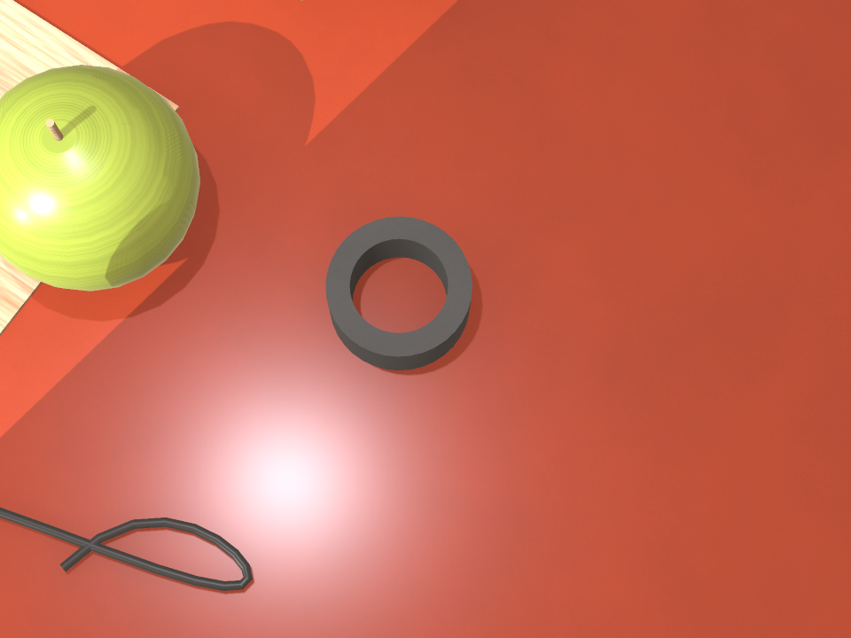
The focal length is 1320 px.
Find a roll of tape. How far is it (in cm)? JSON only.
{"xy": [396, 245], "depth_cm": 44.0}
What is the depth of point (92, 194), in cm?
39.1
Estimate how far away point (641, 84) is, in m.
0.471
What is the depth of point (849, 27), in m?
0.477
